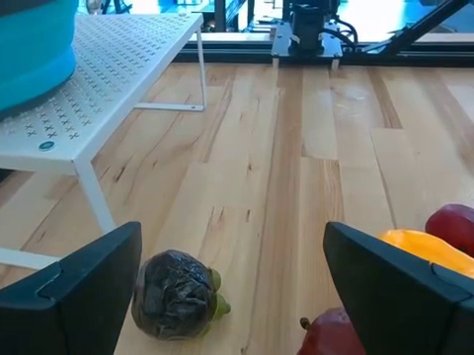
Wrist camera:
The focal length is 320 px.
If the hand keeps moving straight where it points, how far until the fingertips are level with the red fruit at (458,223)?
0.130 m.

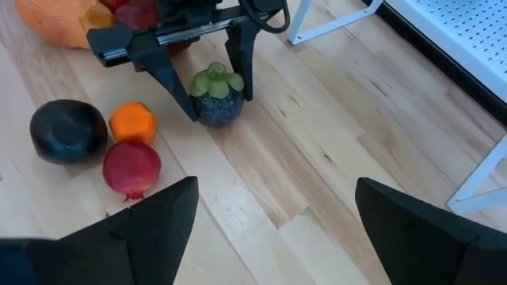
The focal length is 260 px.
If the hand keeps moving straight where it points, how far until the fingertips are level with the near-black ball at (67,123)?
0.102 m.

